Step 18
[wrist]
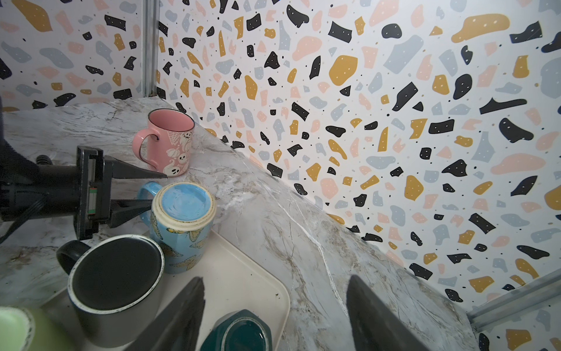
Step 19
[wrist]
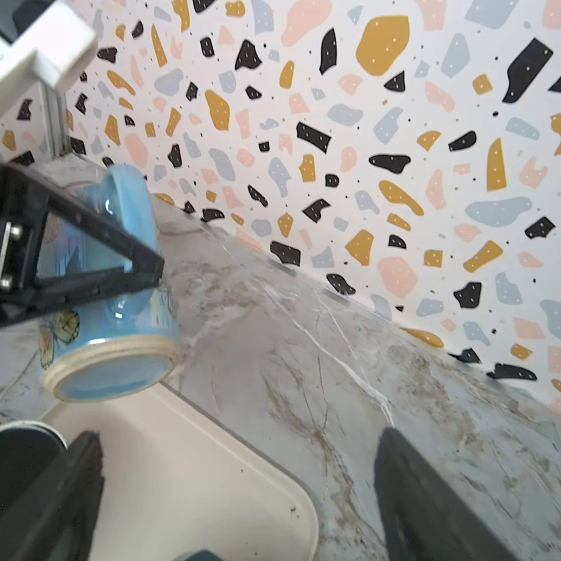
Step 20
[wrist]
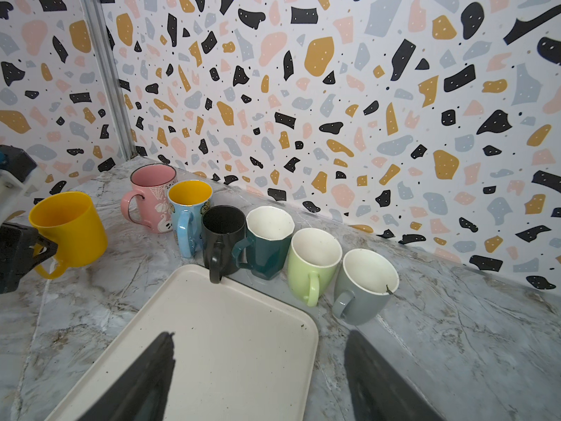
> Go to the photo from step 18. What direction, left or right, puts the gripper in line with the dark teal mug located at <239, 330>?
Left.
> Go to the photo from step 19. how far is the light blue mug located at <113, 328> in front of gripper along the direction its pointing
Approx. 10.2 centimeters.
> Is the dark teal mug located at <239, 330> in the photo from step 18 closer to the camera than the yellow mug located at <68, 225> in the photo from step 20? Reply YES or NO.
YES.
